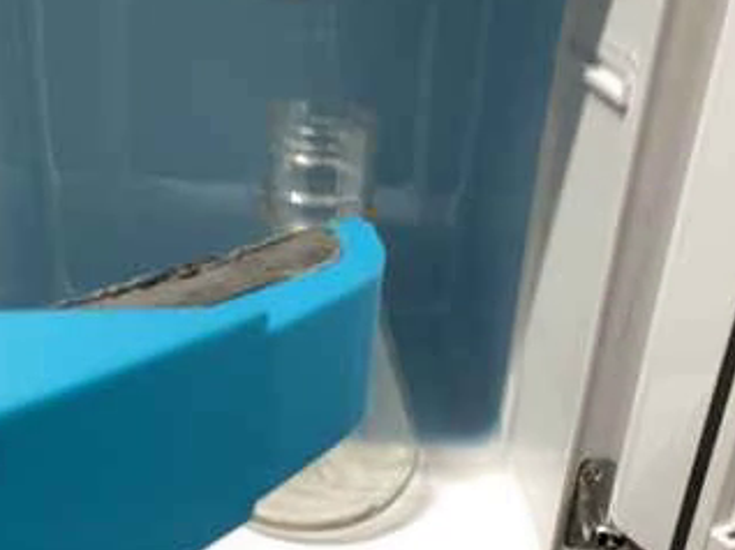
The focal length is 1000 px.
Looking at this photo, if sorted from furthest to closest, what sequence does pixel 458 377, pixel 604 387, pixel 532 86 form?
1. pixel 458 377
2. pixel 532 86
3. pixel 604 387

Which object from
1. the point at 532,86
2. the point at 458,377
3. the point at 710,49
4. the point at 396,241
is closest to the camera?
the point at 710,49

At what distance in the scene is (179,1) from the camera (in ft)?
1.472

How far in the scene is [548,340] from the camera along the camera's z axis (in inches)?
13.51

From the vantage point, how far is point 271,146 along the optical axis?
31.0cm

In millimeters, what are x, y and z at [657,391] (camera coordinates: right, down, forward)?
(83, 33, 286)

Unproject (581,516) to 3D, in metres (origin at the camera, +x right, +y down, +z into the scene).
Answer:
(0.069, 0.078, 0.318)

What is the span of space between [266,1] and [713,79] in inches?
9.50

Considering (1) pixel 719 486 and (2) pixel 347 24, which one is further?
(2) pixel 347 24

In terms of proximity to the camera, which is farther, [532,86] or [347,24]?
[347,24]

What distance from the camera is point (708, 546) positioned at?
270mm

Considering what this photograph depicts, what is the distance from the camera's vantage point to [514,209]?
0.390 meters

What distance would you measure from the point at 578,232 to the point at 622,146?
4.0 centimetres

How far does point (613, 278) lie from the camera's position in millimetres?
290

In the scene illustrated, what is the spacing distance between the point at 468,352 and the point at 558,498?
0.140 meters

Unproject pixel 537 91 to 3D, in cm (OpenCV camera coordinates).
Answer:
(6.1, -6.5, 36.9)

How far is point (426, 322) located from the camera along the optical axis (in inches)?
19.91

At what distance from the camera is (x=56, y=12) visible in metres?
0.446

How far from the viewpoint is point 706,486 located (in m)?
0.268

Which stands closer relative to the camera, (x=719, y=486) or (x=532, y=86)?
(x=719, y=486)

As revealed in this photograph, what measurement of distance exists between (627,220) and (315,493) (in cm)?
15.3

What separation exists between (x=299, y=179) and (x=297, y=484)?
121 mm

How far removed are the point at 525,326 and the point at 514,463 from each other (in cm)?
5.2
